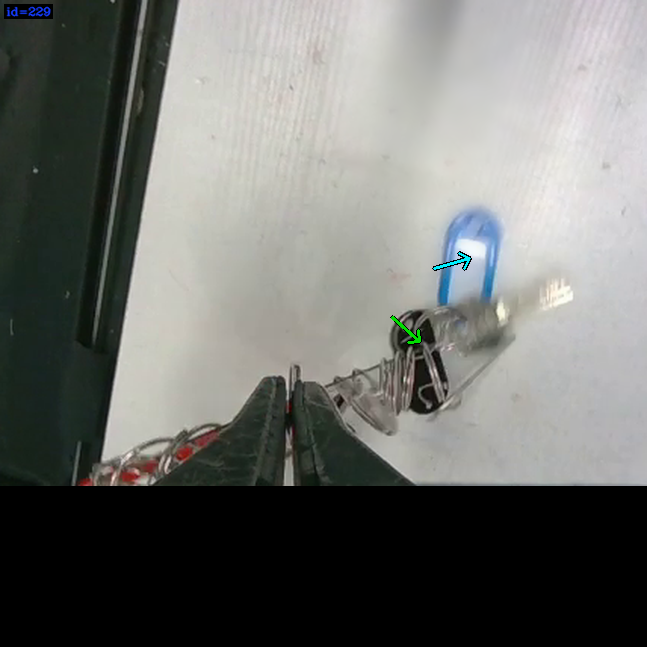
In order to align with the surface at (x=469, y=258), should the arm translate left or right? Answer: It's right for the surface at (x=469, y=258).
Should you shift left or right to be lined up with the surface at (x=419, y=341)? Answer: I'd say right.
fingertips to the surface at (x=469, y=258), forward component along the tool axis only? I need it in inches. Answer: Close to 4.2 inches.
